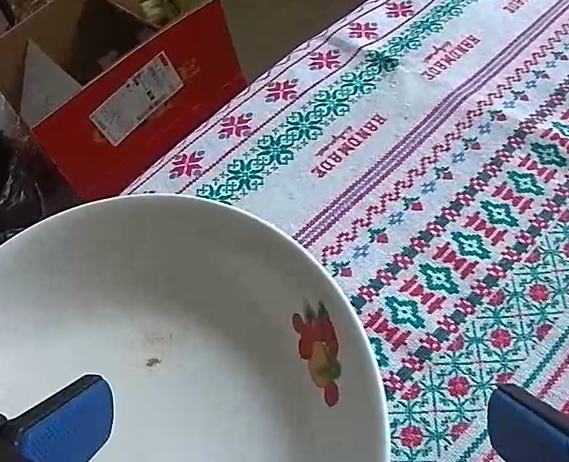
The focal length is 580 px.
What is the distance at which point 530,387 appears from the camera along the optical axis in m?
0.168

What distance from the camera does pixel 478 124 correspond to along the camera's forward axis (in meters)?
0.234

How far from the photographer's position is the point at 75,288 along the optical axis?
0.214 metres

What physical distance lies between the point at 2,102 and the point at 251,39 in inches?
23.02

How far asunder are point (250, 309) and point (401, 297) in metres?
0.052

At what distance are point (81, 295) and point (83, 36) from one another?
2.849 feet

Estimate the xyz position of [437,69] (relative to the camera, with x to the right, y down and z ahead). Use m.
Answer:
(0.071, -0.076, 0.259)

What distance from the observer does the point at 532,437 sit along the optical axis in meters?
0.103

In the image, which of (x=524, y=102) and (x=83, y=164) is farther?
(x=83, y=164)

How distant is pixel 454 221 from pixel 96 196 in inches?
26.50

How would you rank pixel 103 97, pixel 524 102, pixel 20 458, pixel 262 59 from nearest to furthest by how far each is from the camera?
pixel 20 458, pixel 524 102, pixel 103 97, pixel 262 59

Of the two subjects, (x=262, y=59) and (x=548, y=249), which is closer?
(x=548, y=249)

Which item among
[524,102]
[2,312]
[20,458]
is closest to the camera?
[20,458]

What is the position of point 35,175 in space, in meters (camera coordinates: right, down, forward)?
(-0.382, -0.088, 0.839)

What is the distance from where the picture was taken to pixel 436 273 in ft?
0.657

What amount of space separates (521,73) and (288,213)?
0.128 meters

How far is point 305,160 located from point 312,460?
5.05 inches

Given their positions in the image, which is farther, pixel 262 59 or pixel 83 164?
pixel 262 59

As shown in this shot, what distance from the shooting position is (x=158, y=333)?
204 mm

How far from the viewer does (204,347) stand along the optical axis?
0.197 meters

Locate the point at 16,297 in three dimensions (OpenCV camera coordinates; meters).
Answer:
(-0.105, 0.026, 0.211)

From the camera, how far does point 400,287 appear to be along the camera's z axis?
7.86 inches

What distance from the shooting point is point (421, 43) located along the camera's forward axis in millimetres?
269
